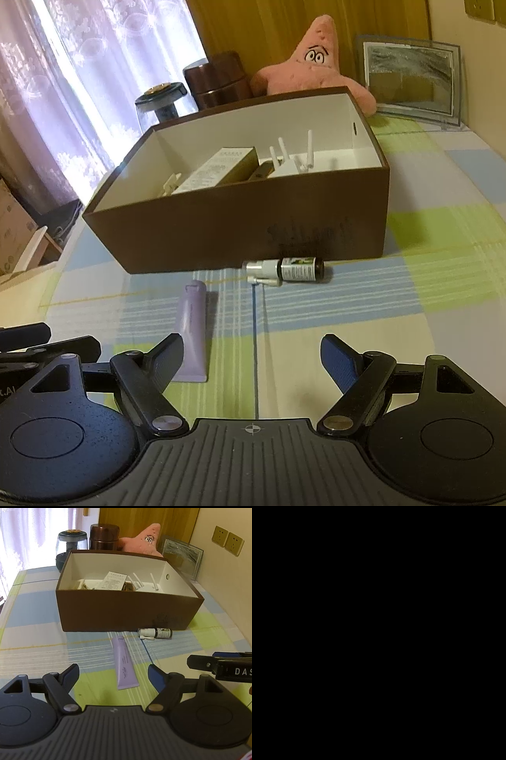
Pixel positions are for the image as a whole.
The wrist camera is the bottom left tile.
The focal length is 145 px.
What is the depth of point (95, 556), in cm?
42.8
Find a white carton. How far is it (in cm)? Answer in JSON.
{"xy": [115, 580], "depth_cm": 39.1}
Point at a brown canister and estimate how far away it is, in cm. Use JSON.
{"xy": [105, 537], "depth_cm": 43.0}
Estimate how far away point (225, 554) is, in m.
0.430
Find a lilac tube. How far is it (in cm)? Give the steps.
Location: (125, 663)
Edge pixels: (118, 635), (128, 688)
Size in pixels = √((128 - 118)² + (688 - 635)²) = 54 px
True size ≈ 11.1 cm
Depth = focal length × true size / size in pixels = 145 × 11.1 / 54 = 29.8 cm
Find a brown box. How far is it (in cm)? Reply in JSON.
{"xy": [125, 612], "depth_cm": 30.8}
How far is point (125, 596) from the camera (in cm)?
27.4
